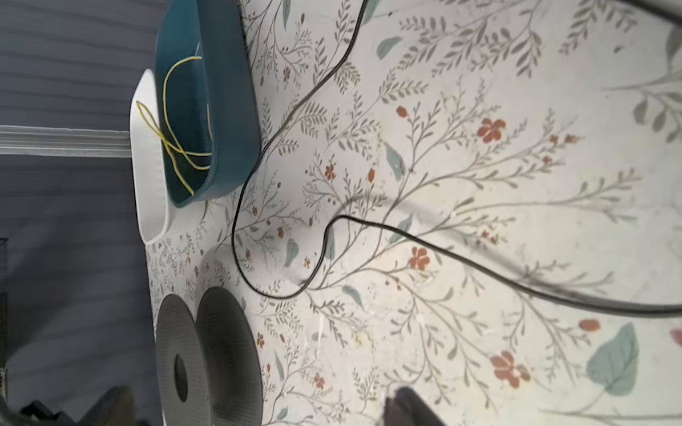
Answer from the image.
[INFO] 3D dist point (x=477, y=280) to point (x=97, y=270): 0.810 m.
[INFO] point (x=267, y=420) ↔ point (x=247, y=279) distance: 0.150 m.
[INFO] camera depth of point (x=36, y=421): 0.229 m.
